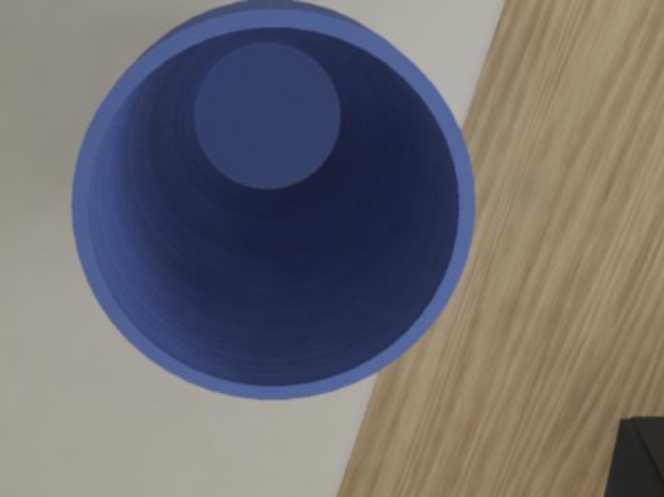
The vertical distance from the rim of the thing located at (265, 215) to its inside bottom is 0.118 metres.
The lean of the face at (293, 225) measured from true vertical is 14°.
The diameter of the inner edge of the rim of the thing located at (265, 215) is 0.081 metres.
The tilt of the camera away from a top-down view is 18°.
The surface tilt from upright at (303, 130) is 90°.
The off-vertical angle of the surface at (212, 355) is 0°.
